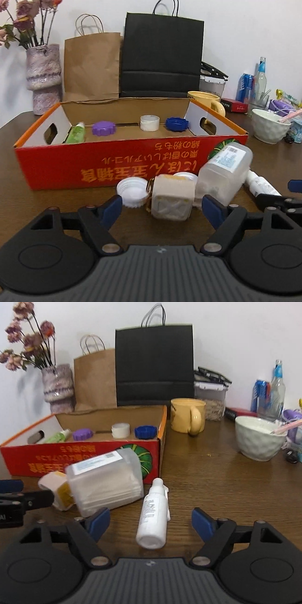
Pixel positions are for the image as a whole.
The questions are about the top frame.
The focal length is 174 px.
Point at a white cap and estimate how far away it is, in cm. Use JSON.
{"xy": [149, 122], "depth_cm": 38.5}
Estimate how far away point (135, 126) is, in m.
0.42
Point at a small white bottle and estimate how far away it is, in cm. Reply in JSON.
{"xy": [262, 185], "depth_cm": 21.0}
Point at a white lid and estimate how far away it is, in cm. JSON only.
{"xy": [132, 191], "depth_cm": 19.8}
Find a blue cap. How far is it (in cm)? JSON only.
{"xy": [176, 123], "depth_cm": 39.8}
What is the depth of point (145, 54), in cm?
46.6
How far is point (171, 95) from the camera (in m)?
0.54
